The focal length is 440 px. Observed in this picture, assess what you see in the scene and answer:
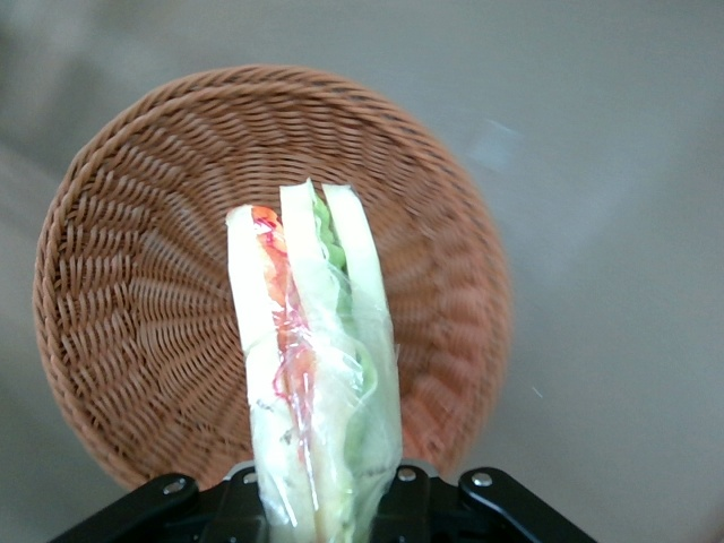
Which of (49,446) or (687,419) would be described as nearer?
(687,419)

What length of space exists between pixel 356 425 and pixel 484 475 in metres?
0.034

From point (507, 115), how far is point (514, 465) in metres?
0.251

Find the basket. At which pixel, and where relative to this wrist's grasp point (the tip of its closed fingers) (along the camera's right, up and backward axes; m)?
(136,294), offset (-0.154, 0.040, -0.154)

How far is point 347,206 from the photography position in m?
0.162

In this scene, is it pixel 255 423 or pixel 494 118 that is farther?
pixel 494 118

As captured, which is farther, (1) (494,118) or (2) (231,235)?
(1) (494,118)

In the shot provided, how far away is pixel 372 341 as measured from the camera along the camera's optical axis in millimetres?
129

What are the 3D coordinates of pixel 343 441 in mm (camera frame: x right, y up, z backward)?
(-6, -41, -109)

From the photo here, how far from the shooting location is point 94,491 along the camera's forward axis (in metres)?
0.347

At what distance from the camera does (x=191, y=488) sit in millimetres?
109

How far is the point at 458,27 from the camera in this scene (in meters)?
0.296

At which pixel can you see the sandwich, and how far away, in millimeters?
[311,373], 119 millimeters

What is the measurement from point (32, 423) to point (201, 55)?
0.312 meters

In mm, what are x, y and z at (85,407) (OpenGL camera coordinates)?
(-183, -85, -285)

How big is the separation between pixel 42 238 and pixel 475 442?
1.056 ft

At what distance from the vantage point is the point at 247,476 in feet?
0.373

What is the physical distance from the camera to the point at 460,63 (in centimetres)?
29.8

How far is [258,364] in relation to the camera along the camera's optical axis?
0.408ft
